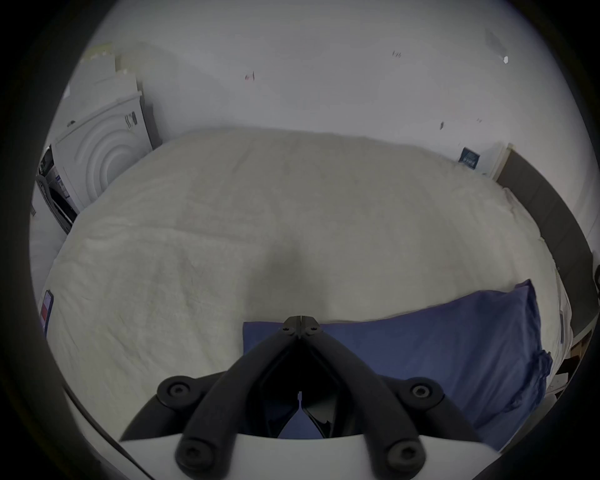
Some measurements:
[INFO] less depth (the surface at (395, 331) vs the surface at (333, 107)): The surface at (395, 331)
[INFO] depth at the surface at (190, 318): 0.171 metres
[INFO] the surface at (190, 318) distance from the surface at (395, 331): 0.243 metres
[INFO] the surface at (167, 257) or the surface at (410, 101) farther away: The surface at (410, 101)
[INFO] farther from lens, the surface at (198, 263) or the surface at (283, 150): The surface at (283, 150)
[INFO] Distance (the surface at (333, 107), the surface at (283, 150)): 0.426 metres
